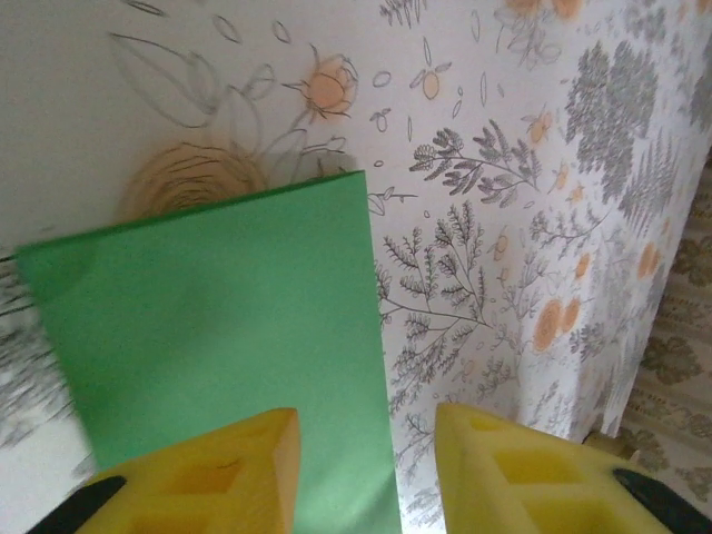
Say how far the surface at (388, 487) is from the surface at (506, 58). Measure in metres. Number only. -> 0.199
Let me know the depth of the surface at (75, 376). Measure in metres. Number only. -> 0.101
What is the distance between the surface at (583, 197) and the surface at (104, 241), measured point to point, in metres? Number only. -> 0.283
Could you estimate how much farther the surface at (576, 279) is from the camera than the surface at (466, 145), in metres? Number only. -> 0.135
